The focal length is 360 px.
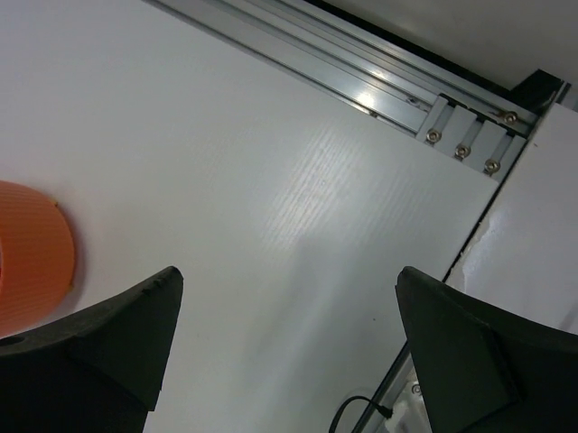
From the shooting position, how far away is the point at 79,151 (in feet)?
1.163

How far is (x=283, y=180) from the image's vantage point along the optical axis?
1.076 ft

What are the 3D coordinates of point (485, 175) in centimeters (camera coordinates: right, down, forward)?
(16.6, -3.8, 30.6)

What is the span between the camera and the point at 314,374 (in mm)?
322

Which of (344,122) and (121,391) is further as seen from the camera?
(344,122)

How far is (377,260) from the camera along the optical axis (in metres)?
0.316

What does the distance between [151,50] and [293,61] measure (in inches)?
5.57

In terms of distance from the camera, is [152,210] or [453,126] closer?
[453,126]

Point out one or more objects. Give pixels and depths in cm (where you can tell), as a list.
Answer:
- aluminium rail (361, 72): 32.9 cm
- black cable (340, 412)

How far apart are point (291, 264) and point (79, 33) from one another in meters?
0.315

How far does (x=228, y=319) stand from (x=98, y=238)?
154 mm

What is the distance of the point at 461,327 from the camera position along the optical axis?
9.2 cm

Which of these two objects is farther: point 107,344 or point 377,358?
point 377,358

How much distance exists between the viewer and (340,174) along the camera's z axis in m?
0.321

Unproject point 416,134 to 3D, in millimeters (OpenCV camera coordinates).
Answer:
(112, -77, 322)

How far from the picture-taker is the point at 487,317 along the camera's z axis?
0.089m

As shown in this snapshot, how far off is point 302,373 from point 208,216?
169 millimetres

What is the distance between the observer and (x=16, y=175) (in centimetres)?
36.3
